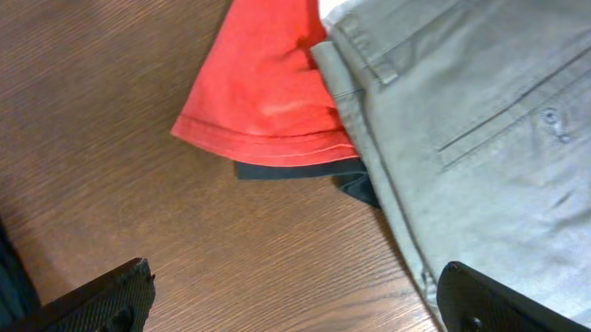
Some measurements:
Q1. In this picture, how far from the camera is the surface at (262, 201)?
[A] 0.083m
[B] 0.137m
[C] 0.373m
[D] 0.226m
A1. D

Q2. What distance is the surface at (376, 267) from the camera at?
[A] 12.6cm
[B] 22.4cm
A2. B

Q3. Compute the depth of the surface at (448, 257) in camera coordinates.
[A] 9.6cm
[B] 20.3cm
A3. B

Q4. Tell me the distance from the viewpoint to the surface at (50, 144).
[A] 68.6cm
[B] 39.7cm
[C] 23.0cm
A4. C

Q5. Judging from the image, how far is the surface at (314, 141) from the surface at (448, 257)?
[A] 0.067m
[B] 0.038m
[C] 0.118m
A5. C

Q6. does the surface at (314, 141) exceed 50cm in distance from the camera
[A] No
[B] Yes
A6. A

